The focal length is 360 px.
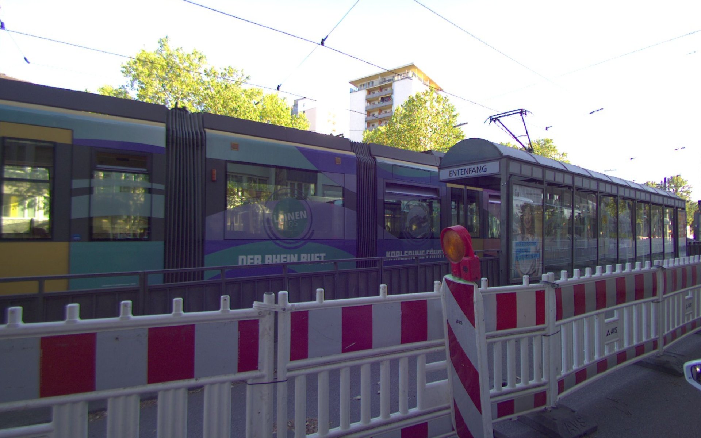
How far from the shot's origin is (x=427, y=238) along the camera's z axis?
8.57 metres

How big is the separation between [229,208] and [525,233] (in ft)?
18.3

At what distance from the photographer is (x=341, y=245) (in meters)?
7.19

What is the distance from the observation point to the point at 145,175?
5305mm

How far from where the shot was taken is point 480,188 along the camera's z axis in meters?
9.96

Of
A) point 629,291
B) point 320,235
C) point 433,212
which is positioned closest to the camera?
point 629,291

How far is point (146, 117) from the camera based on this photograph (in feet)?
18.1

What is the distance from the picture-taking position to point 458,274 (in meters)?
5.99

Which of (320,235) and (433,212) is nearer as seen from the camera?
(320,235)

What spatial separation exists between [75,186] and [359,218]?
183 inches

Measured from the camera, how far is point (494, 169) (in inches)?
270

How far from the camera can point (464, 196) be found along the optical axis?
9696mm

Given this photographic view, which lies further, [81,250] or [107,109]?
[107,109]

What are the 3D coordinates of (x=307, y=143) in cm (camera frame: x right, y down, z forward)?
(-86, -142, 682)

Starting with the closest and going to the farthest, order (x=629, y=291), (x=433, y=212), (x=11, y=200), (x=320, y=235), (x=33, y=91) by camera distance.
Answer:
1. (x=629, y=291)
2. (x=11, y=200)
3. (x=33, y=91)
4. (x=320, y=235)
5. (x=433, y=212)

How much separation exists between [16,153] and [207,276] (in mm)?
2781

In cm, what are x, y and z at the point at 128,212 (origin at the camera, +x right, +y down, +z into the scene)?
(-325, -13, 520)

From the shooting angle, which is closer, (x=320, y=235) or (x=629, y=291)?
(x=629, y=291)

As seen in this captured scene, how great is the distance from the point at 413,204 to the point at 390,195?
0.86m

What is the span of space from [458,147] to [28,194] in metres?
7.03

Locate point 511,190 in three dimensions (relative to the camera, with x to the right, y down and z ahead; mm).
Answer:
(3007, -568, 6821)

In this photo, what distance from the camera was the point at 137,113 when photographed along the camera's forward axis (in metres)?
5.44

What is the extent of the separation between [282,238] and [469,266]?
331 centimetres
